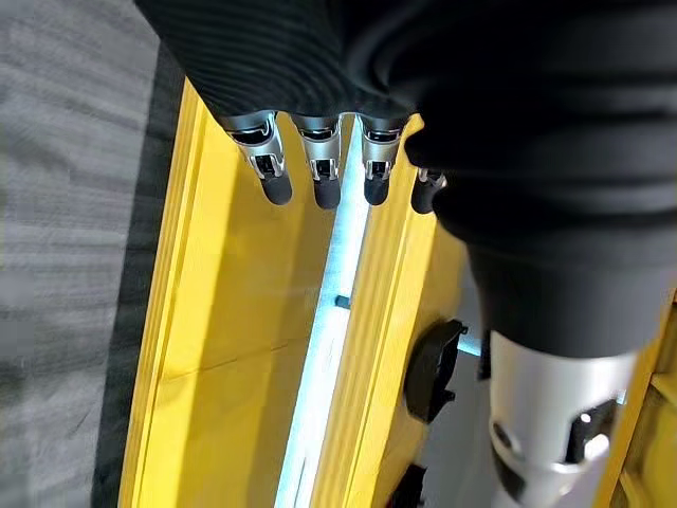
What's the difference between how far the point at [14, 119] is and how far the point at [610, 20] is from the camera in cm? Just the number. 29.8
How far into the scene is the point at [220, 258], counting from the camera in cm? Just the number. 43.0
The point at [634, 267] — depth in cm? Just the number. 4.8
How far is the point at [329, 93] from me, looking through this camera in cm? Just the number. 8.5
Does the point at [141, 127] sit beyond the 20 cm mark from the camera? Yes.
